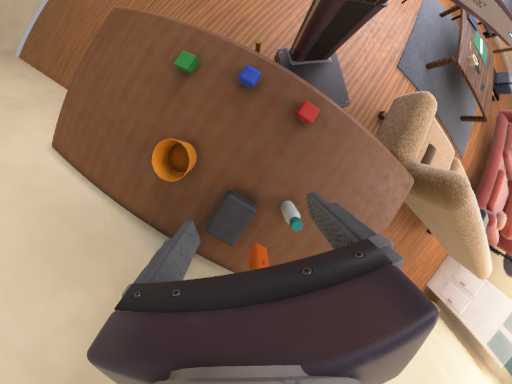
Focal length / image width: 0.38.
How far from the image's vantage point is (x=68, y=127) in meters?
0.45

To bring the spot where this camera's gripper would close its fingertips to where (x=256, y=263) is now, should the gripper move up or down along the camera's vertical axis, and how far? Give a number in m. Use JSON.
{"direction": "down", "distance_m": 0.110}

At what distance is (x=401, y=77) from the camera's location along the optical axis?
1199 millimetres

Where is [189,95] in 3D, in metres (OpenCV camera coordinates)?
(-0.178, -0.258, 0.457)

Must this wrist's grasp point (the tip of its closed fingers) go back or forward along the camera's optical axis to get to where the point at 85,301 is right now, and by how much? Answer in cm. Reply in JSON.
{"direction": "forward", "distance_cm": 3.8}

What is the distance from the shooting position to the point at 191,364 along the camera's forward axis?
0.03 meters

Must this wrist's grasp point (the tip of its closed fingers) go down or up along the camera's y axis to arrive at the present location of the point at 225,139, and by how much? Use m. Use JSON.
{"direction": "up", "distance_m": 0.163}

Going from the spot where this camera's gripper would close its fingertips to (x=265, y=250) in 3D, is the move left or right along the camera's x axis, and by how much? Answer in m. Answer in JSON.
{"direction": "right", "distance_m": 0.026}

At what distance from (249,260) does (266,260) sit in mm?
37

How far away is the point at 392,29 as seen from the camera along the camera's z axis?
1.06 metres

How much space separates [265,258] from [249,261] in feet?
0.11

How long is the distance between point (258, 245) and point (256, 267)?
0.08m

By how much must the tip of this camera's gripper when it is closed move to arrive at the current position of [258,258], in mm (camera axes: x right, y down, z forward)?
(10, 106, 188)

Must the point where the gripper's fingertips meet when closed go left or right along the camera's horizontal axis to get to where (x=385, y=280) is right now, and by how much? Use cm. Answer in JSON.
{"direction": "right", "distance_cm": 4.4}

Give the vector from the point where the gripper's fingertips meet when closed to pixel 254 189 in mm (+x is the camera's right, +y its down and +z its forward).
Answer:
(1, -33, 344)

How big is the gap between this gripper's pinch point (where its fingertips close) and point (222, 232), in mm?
336

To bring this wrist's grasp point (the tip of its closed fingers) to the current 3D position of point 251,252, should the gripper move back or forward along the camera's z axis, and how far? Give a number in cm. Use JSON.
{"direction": "forward", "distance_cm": 22.7}

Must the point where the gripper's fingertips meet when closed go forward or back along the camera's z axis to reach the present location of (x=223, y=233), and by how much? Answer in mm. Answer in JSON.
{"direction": "forward", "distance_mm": 316}

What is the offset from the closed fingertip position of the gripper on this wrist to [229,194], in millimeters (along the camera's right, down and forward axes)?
(-61, -20, 294)

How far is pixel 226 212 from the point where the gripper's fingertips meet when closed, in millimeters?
310
